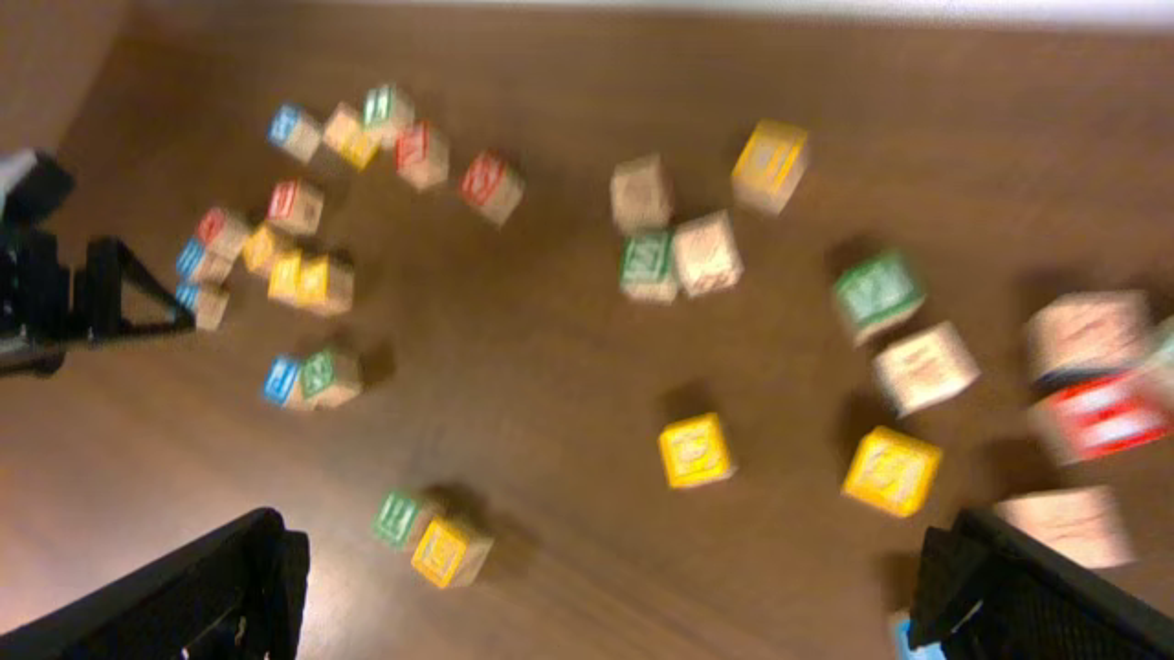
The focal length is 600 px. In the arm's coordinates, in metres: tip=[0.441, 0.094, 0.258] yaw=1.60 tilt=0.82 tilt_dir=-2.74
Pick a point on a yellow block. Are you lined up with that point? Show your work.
Yellow block: pixel (894, 464)
Where the gripper would land, going straight down: (757, 534)
Error right in the image ~ 0.071 m
Error up in the image ~ 0.033 m
Image right, in the arm's axes = (cos(yaw), sin(yaw)) = (cos(1.60), sin(1.60)) = (-0.029, 1.000)
Image up, in the arm's axes = (-sin(yaw), cos(yaw)) = (-1.000, -0.029)
Move = error right * image right + error up * image up = 0.071 * (-0.029, 1.000) + 0.033 * (-1.000, -0.029) = (-0.035, 0.070) m
New position = tip + move = (0.441, 0.094) + (-0.035, 0.070) = (0.406, 0.164) m
Length of the move = sqrt((-0.035)**2 + 0.070**2) = 0.078 m
Lined up (within 0.02 m)? 0.078 >= 0.02, so no
